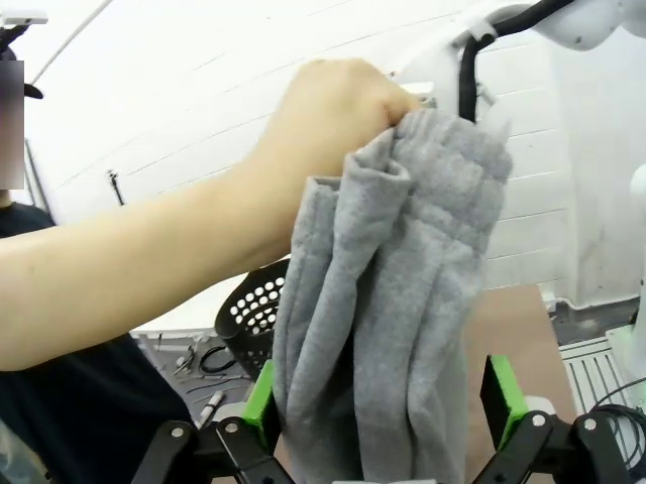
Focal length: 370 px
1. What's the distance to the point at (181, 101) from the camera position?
About 174.6 cm
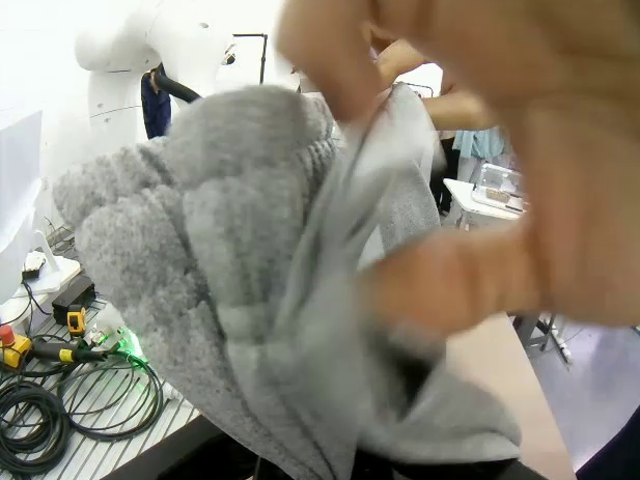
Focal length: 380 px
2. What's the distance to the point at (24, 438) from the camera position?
About 46.1 cm
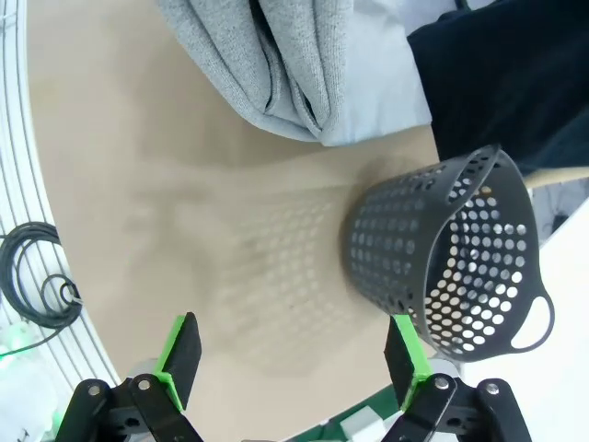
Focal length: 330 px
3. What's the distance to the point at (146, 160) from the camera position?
About 36.5 cm
